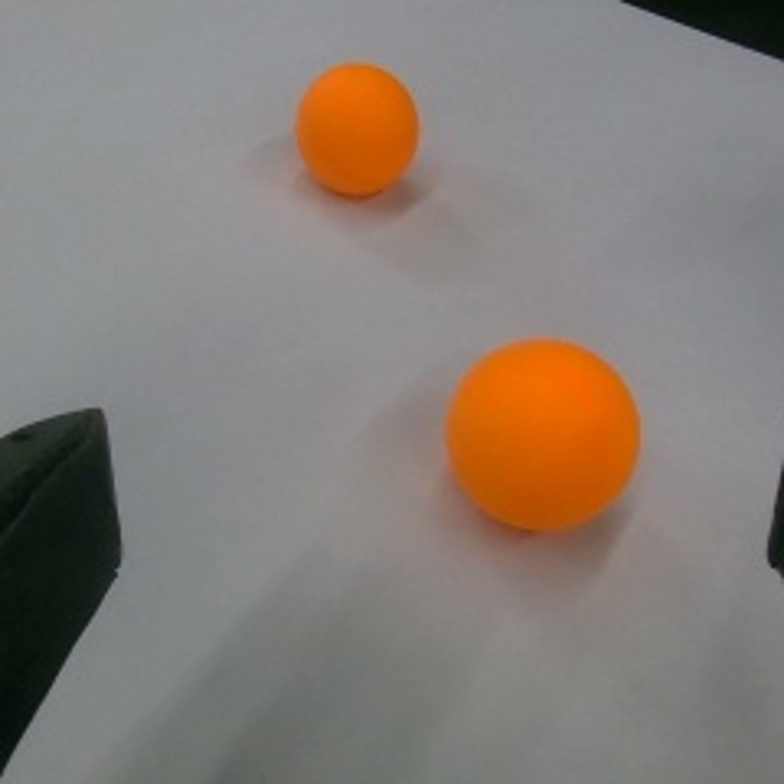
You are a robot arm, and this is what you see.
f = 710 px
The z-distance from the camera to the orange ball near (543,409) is 13.4 centimetres.
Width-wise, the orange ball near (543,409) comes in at 3.7 centimetres.
